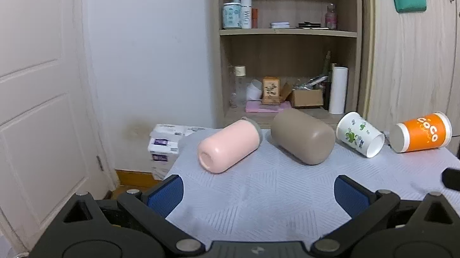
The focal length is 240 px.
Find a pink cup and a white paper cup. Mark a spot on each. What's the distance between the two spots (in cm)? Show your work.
Pink cup: at (229, 146), depth ≈ 38.4 cm
White paper cup: at (359, 134), depth ≈ 41.6 cm
Offset in the image plane ≈ 23.8 cm
Depth offset = 41.6 - 38.4 = 3.2 cm
Straight-line distance = √(offset in the image plane² + depth offset²) = √(23.8² + 3.2²) = 24.0 cm
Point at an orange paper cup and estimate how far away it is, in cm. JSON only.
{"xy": [423, 133], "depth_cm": 39.8}
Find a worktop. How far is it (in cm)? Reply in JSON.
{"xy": [269, 198], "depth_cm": 32.3}
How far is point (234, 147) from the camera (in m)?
0.39
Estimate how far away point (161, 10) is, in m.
1.05
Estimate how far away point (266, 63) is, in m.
1.05
